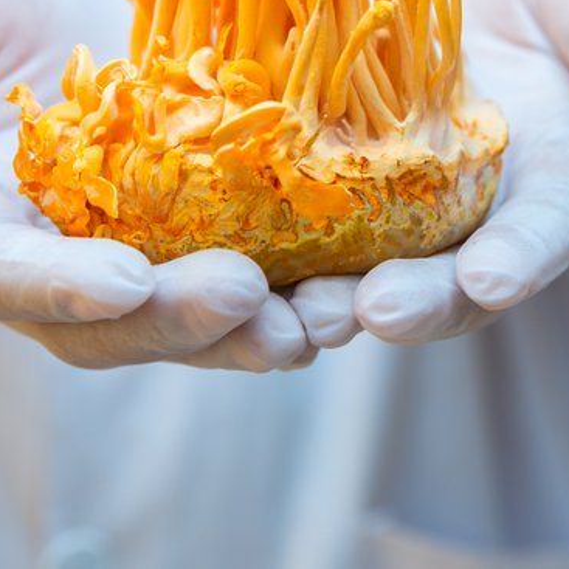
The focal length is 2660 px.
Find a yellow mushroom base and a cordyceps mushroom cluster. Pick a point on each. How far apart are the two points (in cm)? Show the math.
Yellow mushroom base: at (273, 194), depth ≈ 68.4 cm
Cordyceps mushroom cluster: at (281, 45), depth ≈ 70.6 cm
Difference in the image plane ≈ 3.8 cm
Depth difference = 70.6 − 68.4 = 2.2 cm
Total distance = √(difference in the image plane² + depth difference²) = √(3.8² + 2.2²) = 4.4 cm
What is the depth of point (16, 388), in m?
0.855
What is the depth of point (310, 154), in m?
0.688
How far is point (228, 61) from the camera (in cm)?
70.4
